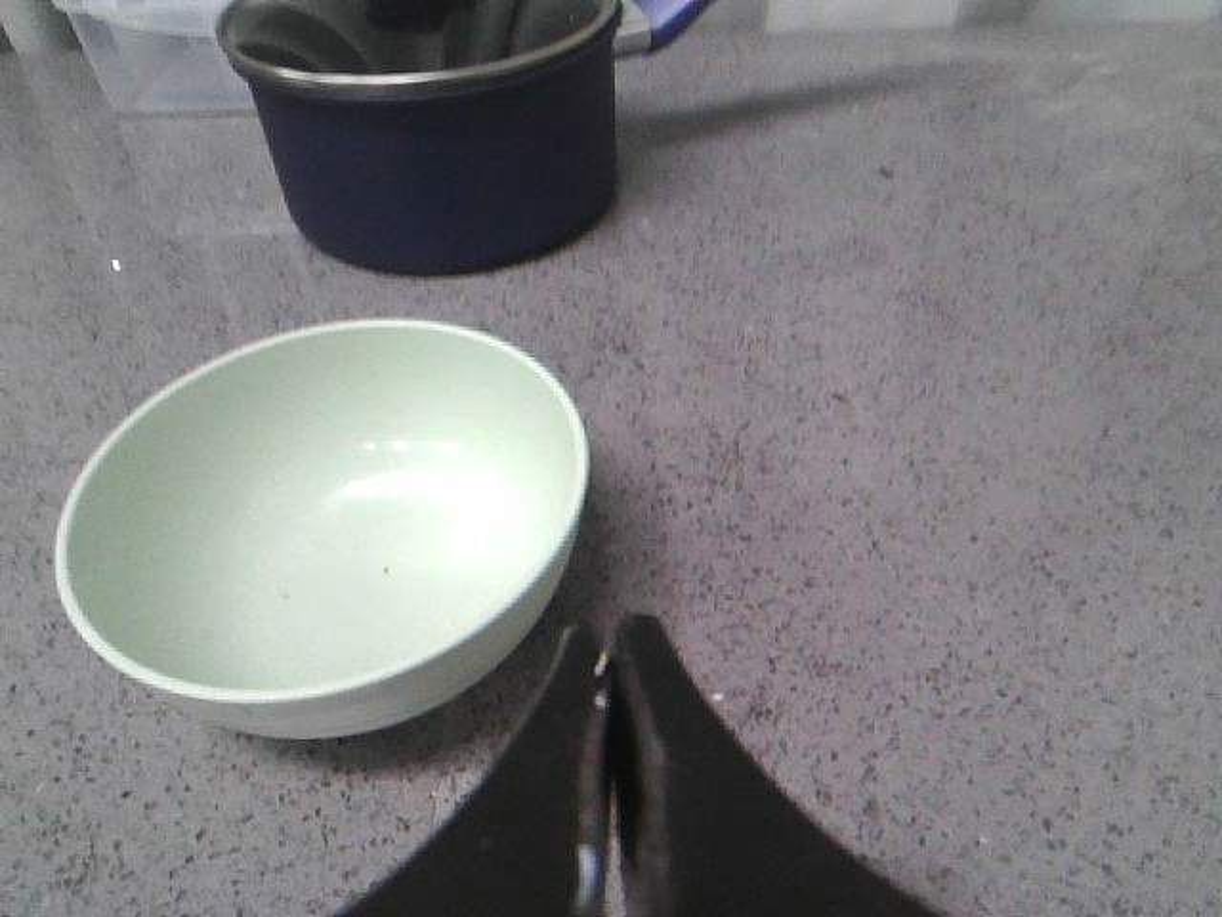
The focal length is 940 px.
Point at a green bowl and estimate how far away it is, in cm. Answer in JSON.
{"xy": [325, 518], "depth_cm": 30.9}
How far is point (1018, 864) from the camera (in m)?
0.222
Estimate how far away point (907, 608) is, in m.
0.275
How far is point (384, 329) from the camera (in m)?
0.297
